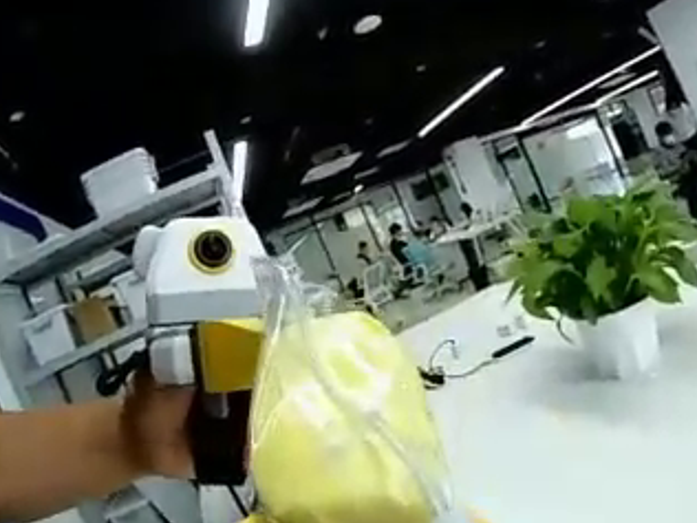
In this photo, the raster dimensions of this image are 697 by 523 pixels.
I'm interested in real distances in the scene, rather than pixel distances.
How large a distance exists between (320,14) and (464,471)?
314.6cm

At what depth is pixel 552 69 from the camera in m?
5.272

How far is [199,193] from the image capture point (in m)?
2.442

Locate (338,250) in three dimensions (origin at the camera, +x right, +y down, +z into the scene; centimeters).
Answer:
(-12.1, -13.6, 568.2)

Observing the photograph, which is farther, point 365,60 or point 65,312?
point 365,60

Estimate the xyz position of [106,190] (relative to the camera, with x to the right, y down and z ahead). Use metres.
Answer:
(-1.342, -0.411, 2.329)

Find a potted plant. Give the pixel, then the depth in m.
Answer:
(609, 270), 0.624 m

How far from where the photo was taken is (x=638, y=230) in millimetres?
625

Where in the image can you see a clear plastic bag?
(327, 431)

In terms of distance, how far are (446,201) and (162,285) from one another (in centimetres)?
573.1

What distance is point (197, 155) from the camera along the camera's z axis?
172.19 inches

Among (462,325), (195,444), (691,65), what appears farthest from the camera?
(691,65)

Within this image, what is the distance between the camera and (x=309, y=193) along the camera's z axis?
571.6 cm

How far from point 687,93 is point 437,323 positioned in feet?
15.917

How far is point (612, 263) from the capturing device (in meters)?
0.639

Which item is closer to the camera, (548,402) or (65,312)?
(548,402)

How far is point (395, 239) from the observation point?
5.596 meters

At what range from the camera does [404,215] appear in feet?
18.953

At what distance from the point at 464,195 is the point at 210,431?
5.600 meters
